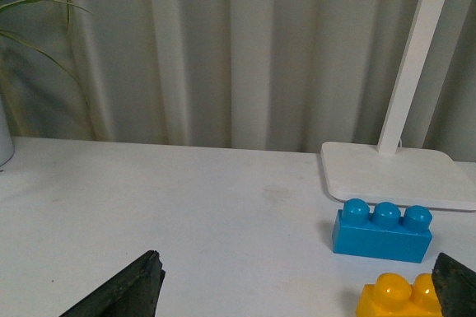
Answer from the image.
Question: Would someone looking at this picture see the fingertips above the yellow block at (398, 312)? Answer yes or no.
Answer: yes

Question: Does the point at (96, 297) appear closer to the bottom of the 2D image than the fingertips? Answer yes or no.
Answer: yes

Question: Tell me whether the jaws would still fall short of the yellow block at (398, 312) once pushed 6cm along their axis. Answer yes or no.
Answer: yes

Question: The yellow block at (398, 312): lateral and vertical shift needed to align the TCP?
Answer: right 9.6cm / down 13.7cm

